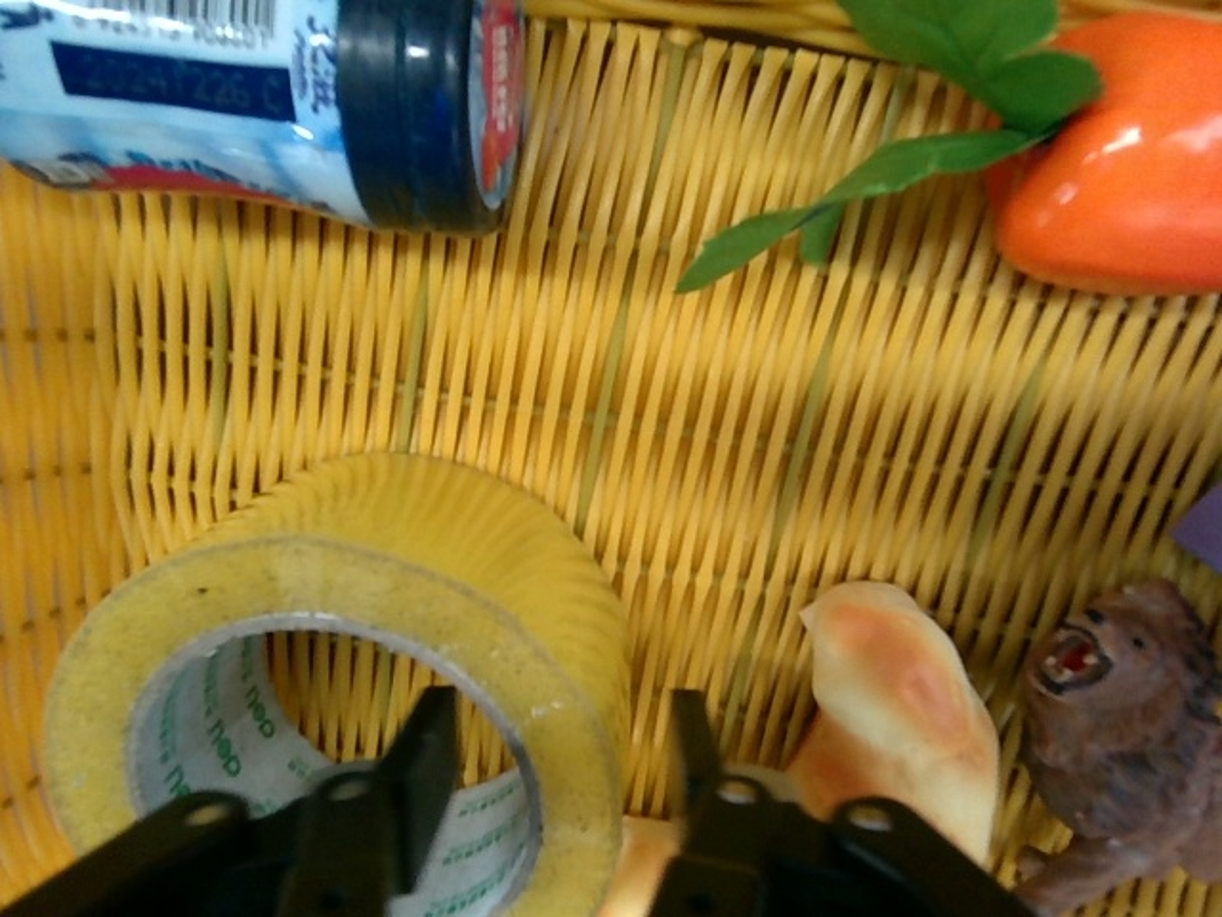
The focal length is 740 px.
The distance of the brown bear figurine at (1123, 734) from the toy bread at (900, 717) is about 4 cm.
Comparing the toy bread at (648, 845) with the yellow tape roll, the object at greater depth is the toy bread.
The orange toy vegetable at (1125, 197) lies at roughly 11 cm from the camera.
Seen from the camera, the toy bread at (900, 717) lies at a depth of 15 cm.
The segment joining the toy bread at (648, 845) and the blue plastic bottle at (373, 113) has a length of 17 cm.
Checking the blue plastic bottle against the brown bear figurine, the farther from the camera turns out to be the brown bear figurine.
